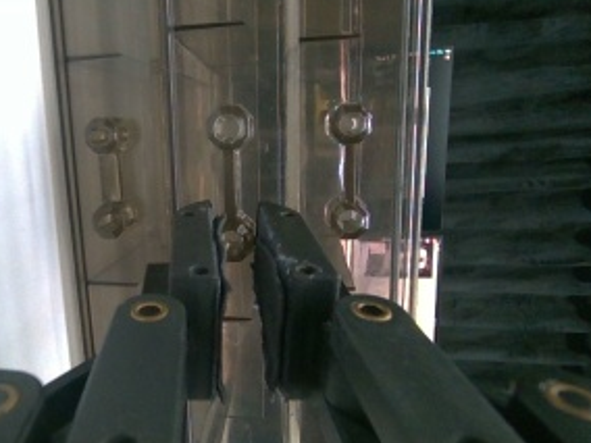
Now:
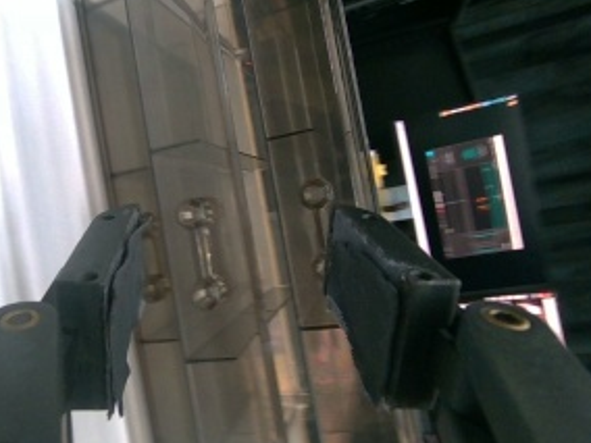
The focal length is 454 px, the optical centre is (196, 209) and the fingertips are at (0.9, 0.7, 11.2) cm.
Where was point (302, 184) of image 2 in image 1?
[338, 107]
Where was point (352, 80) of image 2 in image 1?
out of view
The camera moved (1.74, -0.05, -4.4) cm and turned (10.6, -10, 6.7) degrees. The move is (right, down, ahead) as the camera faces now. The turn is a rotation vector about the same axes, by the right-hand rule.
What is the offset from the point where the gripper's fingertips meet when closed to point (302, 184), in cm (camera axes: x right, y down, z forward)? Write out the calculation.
Same point in image 1: (338, 107)
Lens distortion: small
Corrected for the turn = (338, 107) rotated by (-10.6, 10, -6.7) degrees = (417, 167)
Parallax in x = 417 - 302 = 115 px
Pixels from centre = 417 - 196 = 221 px
Depth = (focal length * move right - pixels from centre * move ahead) / parallax = (454 * 1.74 - 221 * (-4.4)) / 115 = (789.96 - (-972.4)) / 115 = 1762.36 / 115 = 15.3 cm
Right of the camera = (x - centre x) * depth / focal length = (302 - 196) * 15.3 / 454 = 3.6 cm
Down from the camera = (y - centre y) * depth / focal length = (184 - 209) * 15.3 / 454 = -0.8 cm
From the fingertips = (right, down, depth) - fingertips = (3.6, -0.8, 15.3) - (0.9, 0.7, 11.2) = (2.7, -1.5, 4.1) cm
Would the fingertips close on that exact spot? no
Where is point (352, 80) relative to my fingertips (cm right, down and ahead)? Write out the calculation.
Same point in image 1: out of view, so can't triangulate
Estimated depth: about 15.5 cm
Right of the camera = (x - centre x) * depth / focal length = (352 - 196) * 15.5 / 454 = 5.3 cm
Down from the camera = (y - centre y) * depth / focal length = (80 - 209) * 15.5 / 454 = -4.4 cm
From the fingertips = (right, down, depth) - fingertips = (5.3, -4.4, 15.5) - (0.9, 0.7, 11.2) = (4.4, -5.1, 4.3) cm
Would the fingertips close on that exact spot? no
